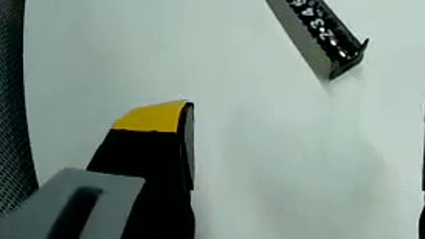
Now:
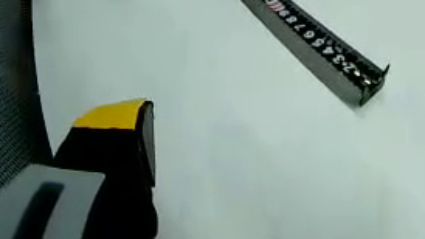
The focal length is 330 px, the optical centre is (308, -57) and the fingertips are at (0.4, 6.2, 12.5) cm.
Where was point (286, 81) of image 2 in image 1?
[259, 39]
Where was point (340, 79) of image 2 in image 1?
[313, 47]
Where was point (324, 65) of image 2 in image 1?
[300, 29]
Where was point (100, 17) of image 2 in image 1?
out of view
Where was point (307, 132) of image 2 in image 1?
[269, 99]
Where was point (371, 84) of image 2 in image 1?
[345, 58]
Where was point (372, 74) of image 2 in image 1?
[349, 46]
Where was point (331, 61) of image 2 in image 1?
[307, 25]
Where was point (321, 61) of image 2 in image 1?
[298, 23]
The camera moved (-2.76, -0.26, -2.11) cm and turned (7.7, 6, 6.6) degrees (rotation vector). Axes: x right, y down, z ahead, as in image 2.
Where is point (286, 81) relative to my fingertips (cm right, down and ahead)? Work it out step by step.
Match in image 1: (259, 39)
Lens distortion: significant, but it mostly cancels in the depth
Corrected for the turn = (259, 39) rotated by (-7.7, -6, -6.6) degrees = (234, 99)
Parallax in x = 234 - 286 = -52 px
Pixels from centre = 234 - 308 = -74 px
Depth = (focal length × move right - pixels from centre × move ahead) / parallax = (330 × (-2.76) - (-74) × (-2.11)) / (-52) = (-910.8 - 156.14) / (-52) = -1066.94 / (-52) = 20.5 cm
Right of the camera ≈ -1.5 cm
Down from the camera ≈ 9.2 cm
From the fingertips = (right, down, depth) - fingertips = (-1.5, 9.2, 20.5) - (0.4, 6.2, 12.5) = (-1.9, 3.0, 8.0) cm
Is that point where the fingertips would close? no
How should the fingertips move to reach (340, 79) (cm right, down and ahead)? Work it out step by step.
Match in image 1: (313, 47)
Lens distortion: significant, but it mostly cancels in the depth
Corrected for the turn = (313, 47) rotated by (-7.7, -6, -6.6) degrees = (293, 99)
Parallax in x = 293 - 340 = -47 px
Pixels from centre = 293 - 308 = -15 px
Depth = (focal length × move right - pixels from centre × move ahead) / parallax = (330 × (-2.76) - (-15) × (-2.11)) / (-47) = (-910.8 - 31.65) / (-47) = -942.45 / (-47) = 20.1 cm
Right of the camera ≈ 2.1 cm
Down from the camera ≈ 8.9 cm
From the fingertips = (right, down, depth) - fingertips = (2.1, 8.9, 20.1) - (0.4, 6.2, 12.5) = (1.7, 2.7, 7.6) cm
Is that point where the fingertips would close? no
